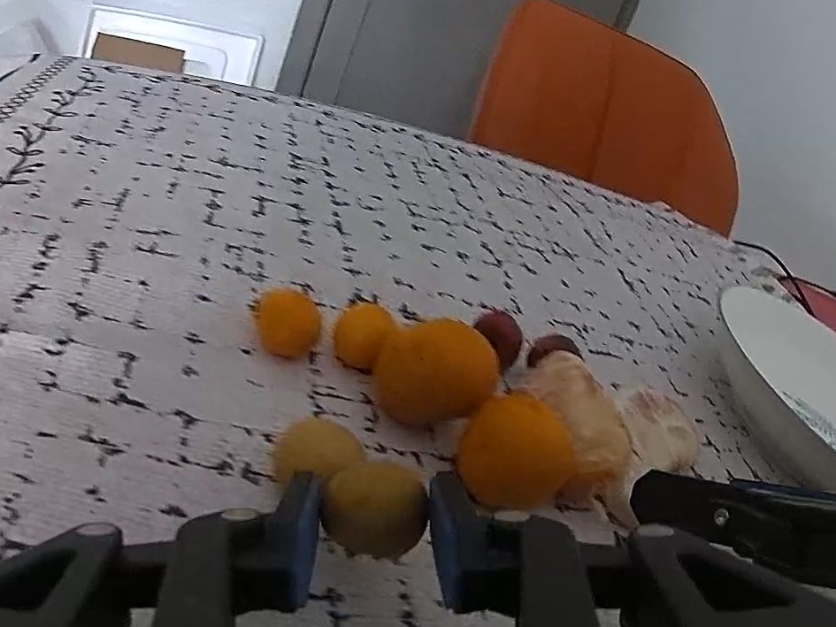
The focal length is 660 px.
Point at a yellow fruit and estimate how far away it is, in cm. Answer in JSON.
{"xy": [435, 369], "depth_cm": 21.5}
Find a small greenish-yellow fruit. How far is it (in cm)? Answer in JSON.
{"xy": [376, 505], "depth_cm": 13.2}
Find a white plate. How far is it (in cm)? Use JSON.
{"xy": [818, 405], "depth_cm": 36.6}
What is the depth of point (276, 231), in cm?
31.0
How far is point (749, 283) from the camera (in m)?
0.53
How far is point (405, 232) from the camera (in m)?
0.35
